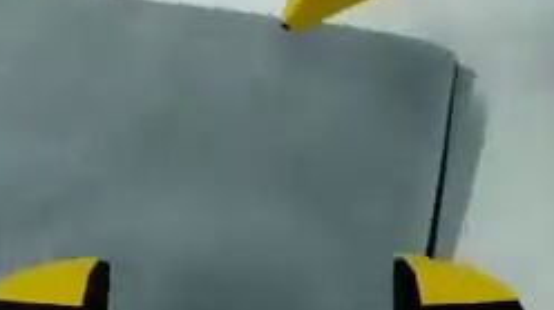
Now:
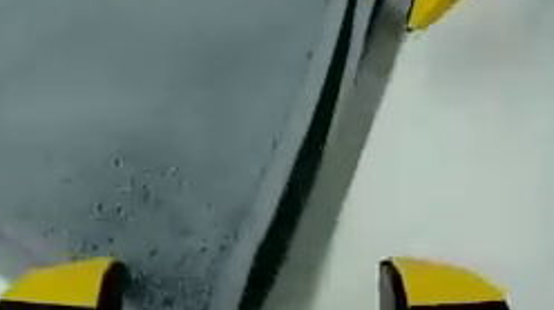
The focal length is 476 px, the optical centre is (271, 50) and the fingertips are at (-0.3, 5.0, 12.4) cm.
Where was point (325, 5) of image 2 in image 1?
[415, 118]
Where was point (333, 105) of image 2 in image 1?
[438, 216]
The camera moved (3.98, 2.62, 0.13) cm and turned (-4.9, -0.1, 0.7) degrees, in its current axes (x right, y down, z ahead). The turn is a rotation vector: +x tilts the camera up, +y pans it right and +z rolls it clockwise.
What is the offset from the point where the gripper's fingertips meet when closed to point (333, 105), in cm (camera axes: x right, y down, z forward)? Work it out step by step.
Same point in image 1: (438, 216)
Lens distortion: too large to triangulate
Depth ≈ 16.4 cm
Right of the camera = (x - centre x) * depth / focal length = (333 - 271) * 16.4 / 476 = 2.1 cm
Down from the camera = (y - centre y) * depth / focal length = (105 - 50) * 16.4 / 476 = 1.9 cm
Offset = (right, down, depth) - fingertips = (2.1, 1.9, 16.4) - (-0.3, 5.0, 12.4) = (2.4, -3.1, 4.0) cm
Would closing now pinch that exact spot? no
